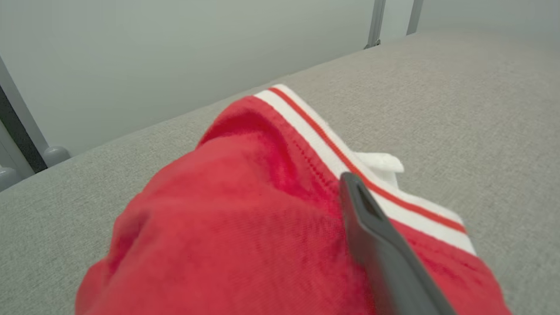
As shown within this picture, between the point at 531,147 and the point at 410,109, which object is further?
the point at 410,109

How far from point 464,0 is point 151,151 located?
0.962 meters

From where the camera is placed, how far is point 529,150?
9.98 inches

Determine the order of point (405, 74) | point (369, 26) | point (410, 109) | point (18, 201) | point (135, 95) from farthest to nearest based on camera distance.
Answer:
point (369, 26) > point (135, 95) > point (405, 74) > point (410, 109) > point (18, 201)

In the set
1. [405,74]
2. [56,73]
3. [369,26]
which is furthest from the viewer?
[369,26]

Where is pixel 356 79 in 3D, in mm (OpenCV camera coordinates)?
(105, -109, 398)

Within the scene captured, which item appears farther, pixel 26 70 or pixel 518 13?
pixel 518 13

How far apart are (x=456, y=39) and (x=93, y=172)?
2.144 ft

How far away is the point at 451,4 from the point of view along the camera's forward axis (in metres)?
0.850

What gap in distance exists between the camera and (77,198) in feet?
0.772

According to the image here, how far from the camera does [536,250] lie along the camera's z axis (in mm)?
173

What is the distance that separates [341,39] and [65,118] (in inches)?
31.00

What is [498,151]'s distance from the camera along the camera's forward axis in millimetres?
252

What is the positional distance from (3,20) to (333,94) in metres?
0.471

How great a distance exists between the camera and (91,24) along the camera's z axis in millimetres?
471

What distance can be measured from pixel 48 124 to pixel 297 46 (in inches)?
24.06

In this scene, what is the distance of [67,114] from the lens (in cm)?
50.5

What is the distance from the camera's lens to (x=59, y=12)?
43.4 cm

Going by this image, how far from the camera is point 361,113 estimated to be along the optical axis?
0.315m

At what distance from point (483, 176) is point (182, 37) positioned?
0.571m

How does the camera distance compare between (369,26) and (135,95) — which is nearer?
(135,95)

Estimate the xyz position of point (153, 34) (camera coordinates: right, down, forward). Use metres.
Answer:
(-0.239, -0.231, 0.544)

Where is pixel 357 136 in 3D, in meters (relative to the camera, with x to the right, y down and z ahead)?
(0.075, -0.021, 0.278)
